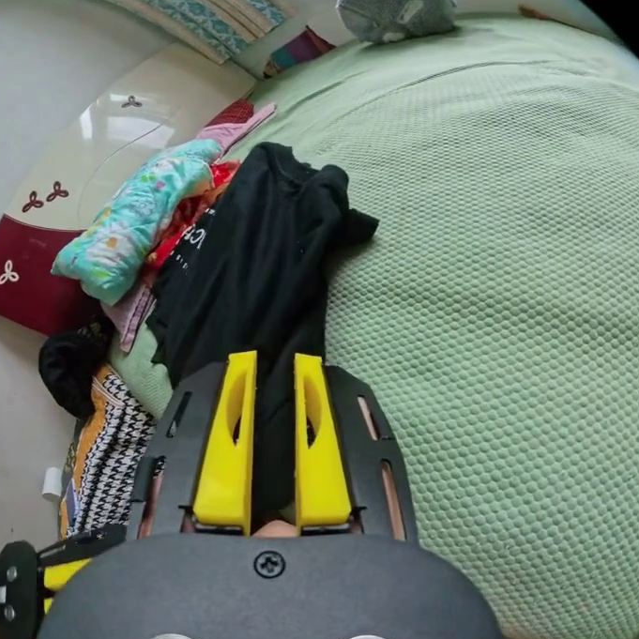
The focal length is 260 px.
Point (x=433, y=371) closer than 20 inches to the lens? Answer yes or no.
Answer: yes
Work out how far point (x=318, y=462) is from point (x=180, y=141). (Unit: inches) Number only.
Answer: 54
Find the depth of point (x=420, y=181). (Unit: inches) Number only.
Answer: 11
